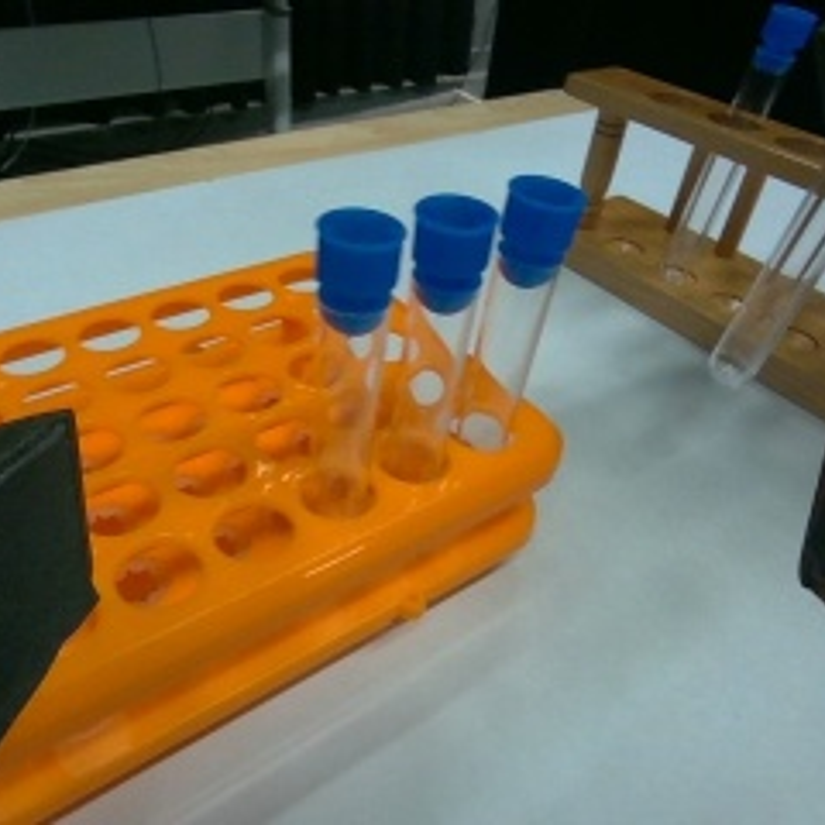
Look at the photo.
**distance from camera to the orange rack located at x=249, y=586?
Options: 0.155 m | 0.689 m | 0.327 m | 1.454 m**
0.155 m

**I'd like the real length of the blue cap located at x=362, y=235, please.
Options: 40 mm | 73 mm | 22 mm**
22 mm

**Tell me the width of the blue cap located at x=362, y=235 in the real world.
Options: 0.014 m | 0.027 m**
0.014 m

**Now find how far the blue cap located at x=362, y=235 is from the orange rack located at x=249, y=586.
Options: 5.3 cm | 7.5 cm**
7.5 cm

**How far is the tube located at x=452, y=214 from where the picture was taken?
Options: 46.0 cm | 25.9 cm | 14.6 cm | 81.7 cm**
14.6 cm

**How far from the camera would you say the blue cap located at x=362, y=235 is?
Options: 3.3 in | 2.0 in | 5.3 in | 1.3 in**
5.3 in

